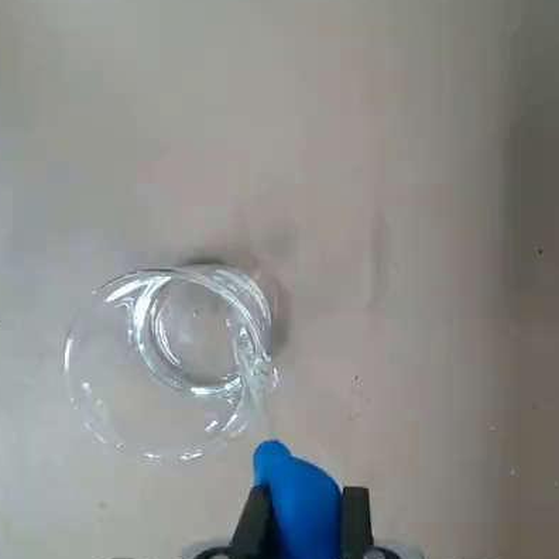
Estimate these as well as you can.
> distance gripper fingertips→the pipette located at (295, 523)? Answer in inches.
~0.8 inches
